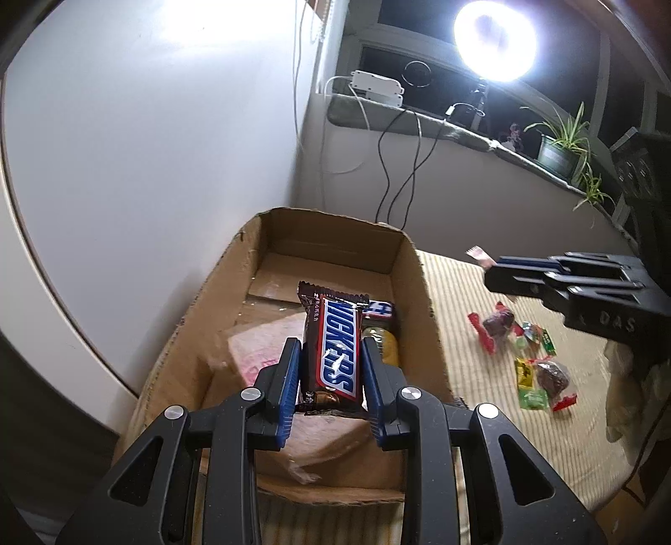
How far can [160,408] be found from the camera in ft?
0.358

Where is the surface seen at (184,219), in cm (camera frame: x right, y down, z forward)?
(-13.6, -5.6, 20.9)

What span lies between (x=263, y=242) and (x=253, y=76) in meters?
0.215

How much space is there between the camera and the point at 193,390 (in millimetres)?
147

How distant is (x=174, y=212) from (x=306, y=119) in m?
0.482

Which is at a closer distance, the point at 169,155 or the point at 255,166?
the point at 169,155

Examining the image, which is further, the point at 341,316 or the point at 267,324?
the point at 267,324

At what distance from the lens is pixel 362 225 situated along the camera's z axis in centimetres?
28.2

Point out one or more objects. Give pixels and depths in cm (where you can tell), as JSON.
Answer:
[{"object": "striped cloth", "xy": [469, 307]}, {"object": "ledge", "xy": [437, 124], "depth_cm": 49.9}, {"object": "yellow-green packet", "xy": [382, 344]}, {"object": "white wall", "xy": [147, 146], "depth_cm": 13.0}, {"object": "open cardboard box", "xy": [415, 268], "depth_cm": 23.9}]

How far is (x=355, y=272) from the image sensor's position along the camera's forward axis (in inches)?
12.00

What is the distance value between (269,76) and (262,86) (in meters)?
0.029

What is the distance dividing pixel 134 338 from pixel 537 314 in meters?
0.506

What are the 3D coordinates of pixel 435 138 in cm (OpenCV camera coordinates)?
(25.2, -33.8, 52.0)

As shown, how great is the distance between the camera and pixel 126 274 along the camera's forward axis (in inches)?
5.66

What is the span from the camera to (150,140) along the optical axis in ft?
0.428

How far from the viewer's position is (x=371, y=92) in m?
0.537

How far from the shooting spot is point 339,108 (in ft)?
1.683

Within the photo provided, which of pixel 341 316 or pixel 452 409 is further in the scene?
pixel 341 316
